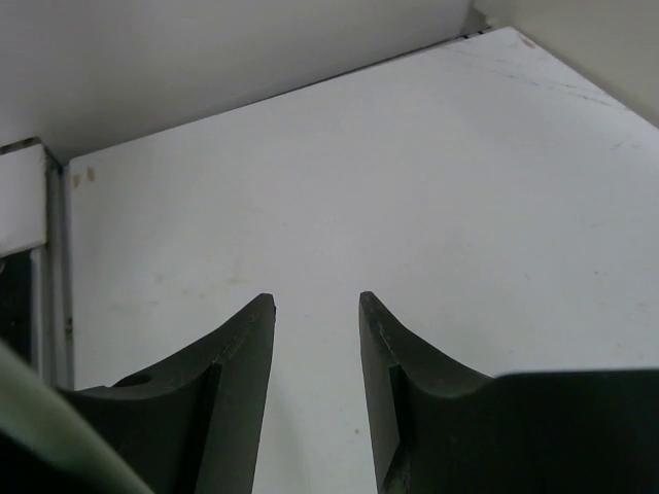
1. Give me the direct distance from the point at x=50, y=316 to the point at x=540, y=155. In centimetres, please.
56.1 centimeters
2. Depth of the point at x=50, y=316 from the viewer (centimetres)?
40.3 centimeters
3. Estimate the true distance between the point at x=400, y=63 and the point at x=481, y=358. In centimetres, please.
46.2 centimeters
